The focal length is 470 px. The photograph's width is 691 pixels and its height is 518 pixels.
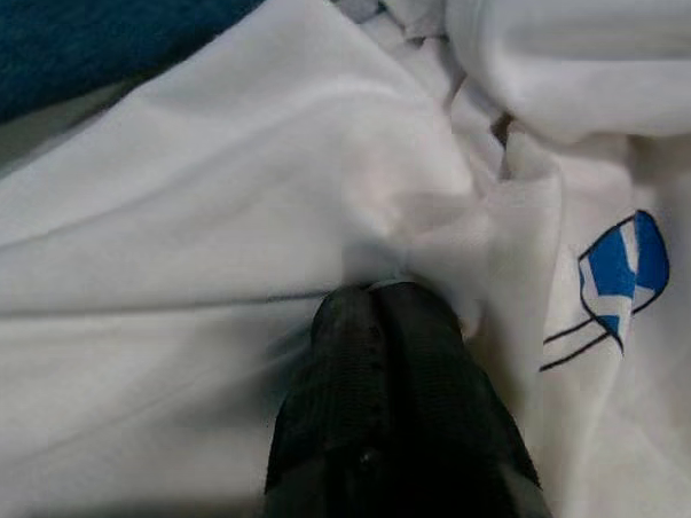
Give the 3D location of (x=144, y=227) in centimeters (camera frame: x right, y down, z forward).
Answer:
(-3.7, -0.6, 8.6)

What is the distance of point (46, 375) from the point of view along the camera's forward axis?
0.083 m

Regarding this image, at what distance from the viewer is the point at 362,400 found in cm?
6.1

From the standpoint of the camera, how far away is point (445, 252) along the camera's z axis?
0.090m

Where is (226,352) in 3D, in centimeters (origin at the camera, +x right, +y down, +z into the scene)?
(-2.4, 1.9, 9.3)

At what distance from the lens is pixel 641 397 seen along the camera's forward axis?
0.098m

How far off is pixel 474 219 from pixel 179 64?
0.064 metres

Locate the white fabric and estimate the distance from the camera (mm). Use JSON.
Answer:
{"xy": [203, 216], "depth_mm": 88}

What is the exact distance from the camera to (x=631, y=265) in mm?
107

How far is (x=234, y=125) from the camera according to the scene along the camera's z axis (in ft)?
0.283

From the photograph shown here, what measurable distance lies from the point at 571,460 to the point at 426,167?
0.207ft

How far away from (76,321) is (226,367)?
1.14 inches

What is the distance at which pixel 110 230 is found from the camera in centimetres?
8.5

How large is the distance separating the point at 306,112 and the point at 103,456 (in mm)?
73

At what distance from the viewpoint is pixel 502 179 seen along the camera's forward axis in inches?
3.89
